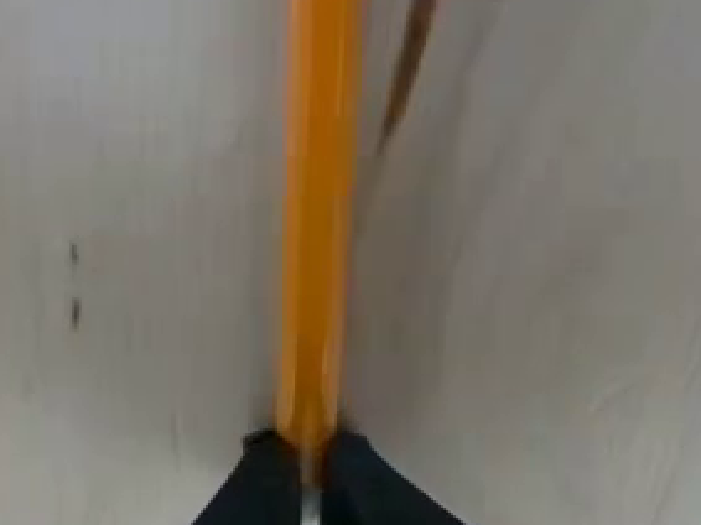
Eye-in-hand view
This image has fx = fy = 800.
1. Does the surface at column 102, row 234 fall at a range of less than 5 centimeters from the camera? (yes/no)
No
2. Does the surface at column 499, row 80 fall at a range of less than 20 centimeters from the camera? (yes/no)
Yes
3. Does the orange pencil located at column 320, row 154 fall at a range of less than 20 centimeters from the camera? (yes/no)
Yes
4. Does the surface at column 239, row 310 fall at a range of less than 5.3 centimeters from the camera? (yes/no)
No
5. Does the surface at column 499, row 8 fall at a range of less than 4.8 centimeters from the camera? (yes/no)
No
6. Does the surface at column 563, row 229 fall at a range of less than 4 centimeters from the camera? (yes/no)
No
